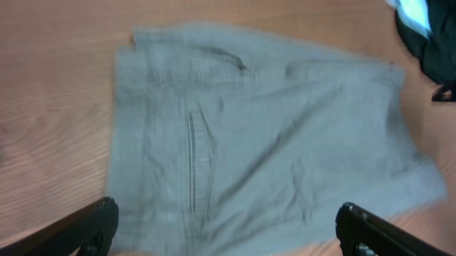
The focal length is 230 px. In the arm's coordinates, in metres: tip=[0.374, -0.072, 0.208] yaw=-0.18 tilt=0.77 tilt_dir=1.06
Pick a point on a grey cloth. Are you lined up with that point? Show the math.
Grey cloth: pixel (260, 137)
Where the gripper would land if lowered straight down: (176, 197)
Error right in the image ≈ 0.119 m
Error up in the image ≈ 0.088 m
Image right, in the arm's axes = (cos(yaw), sin(yaw)) = (cos(-0.18), sin(-0.18)) = (0.984, -0.179)
Image up, in the arm's axes = (-sin(yaw), cos(yaw)) = (0.179, 0.984)
Move = error right × image right + error up × image up = 0.119 × (0.984, -0.179) + 0.088 × (0.179, 0.984) = (0.133, 0.065) m
Target = tip + move = (0.374, -0.072) + (0.133, 0.065) = (0.507, -0.007) m
Distance to move = √(0.133² + 0.065²) = 0.148 m
Lined up (within 0.02 m)? 0.148 ≥ 0.02, so no
